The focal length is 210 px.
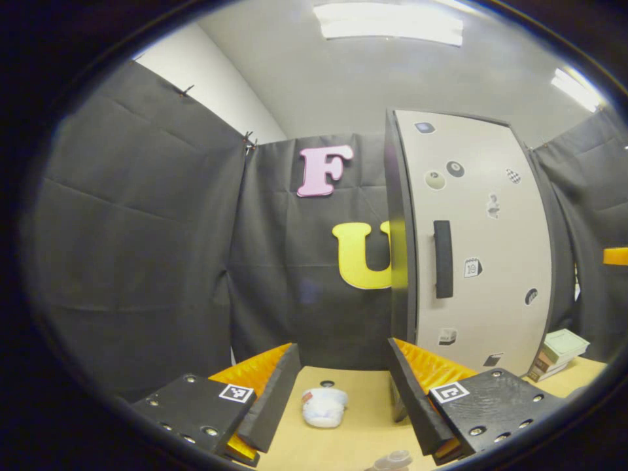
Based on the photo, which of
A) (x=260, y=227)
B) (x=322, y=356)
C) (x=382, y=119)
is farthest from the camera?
(x=382, y=119)

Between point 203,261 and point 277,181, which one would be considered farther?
point 277,181

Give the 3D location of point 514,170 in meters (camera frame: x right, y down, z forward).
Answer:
(0.461, -0.181, 0.295)

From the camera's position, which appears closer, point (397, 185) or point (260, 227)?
point (397, 185)

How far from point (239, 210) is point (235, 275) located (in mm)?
436

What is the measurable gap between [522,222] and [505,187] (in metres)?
0.10

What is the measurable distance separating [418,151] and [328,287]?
2.521ft

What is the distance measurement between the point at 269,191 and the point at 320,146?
1.515ft

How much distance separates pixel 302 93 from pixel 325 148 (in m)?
1.76

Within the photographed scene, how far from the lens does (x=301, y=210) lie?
1.11 m

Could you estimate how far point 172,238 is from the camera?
0.78 m

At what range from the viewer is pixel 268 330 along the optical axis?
3.191 ft

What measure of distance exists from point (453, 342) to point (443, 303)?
0.10 m

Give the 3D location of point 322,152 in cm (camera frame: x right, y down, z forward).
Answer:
(3.8, -58.2, 120.4)

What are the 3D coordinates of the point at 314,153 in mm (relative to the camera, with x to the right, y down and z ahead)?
(-11, -581, 1216)

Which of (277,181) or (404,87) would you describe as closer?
(277,181)

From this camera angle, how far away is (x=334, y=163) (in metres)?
1.16

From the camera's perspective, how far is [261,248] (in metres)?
1.09

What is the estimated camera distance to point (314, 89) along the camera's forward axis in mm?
2042

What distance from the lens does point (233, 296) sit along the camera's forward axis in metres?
1.04

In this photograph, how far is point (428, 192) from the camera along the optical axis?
1.219ft

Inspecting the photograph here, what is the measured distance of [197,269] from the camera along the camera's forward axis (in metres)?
0.89

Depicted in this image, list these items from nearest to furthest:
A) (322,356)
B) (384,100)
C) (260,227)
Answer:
1. (322,356)
2. (260,227)
3. (384,100)
